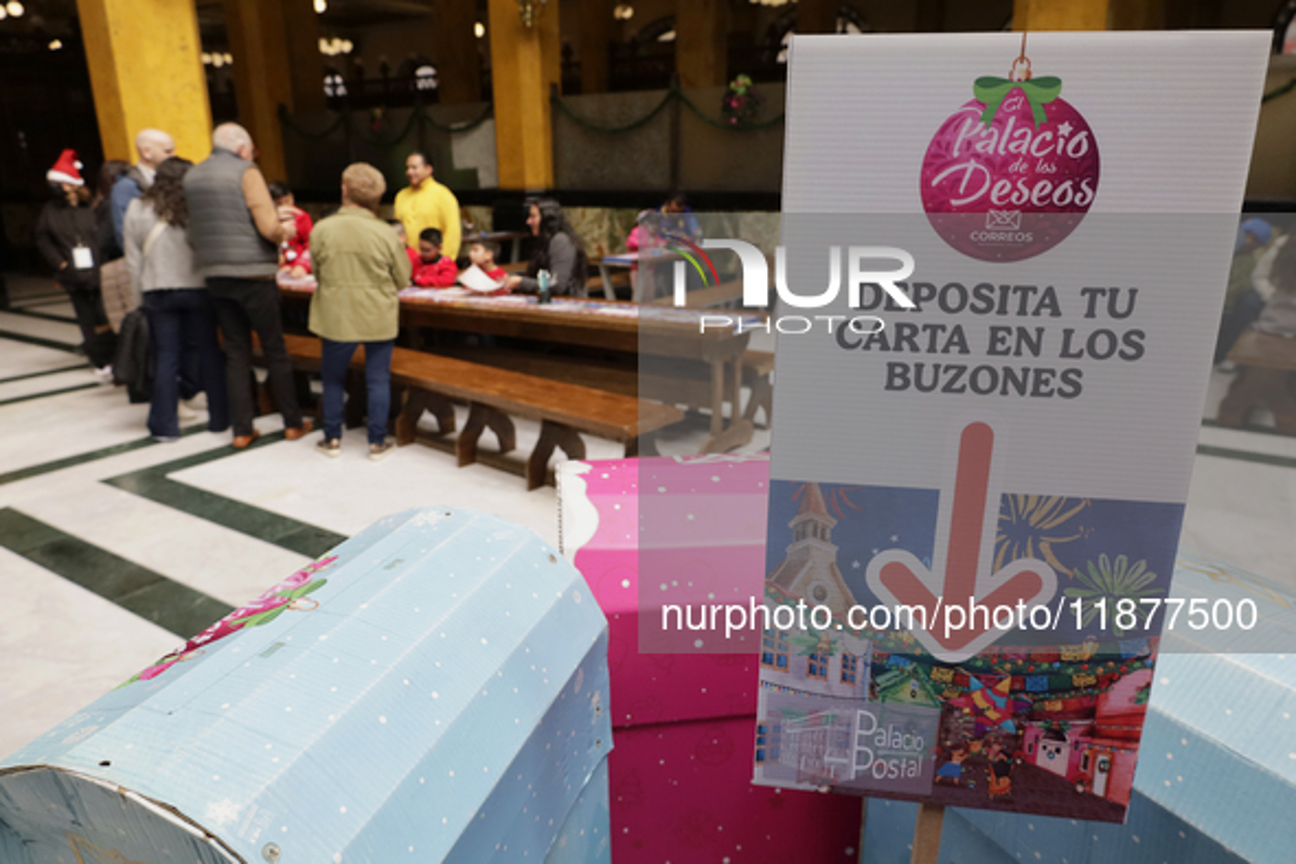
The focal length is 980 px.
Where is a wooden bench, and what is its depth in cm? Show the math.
Location: (501, 406)
Endpoints: (294, 362), (680, 419)
Apparent size = sqrt((680 - 294)**2 + (419 - 362)**2) = 390 px
Actual size ~ 198.1 cm
Distance = focal length * actual size / apparent size = 980 * 198.1 / 390 = 497.8 cm
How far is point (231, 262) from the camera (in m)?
5.191
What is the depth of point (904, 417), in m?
1.777
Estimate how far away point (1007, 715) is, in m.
1.822
